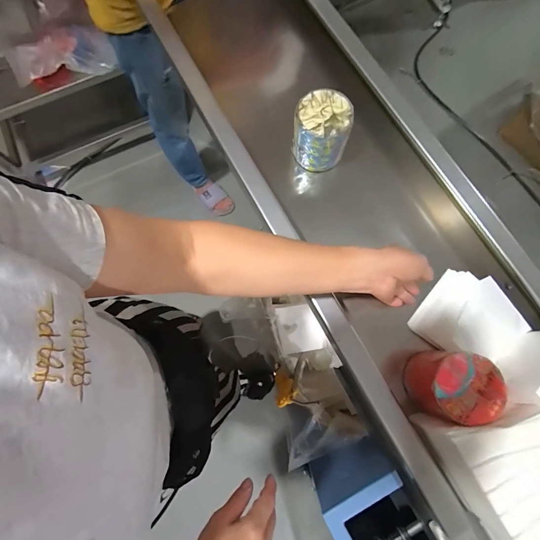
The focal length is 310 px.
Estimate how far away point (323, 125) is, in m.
0.462
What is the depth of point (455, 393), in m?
0.367
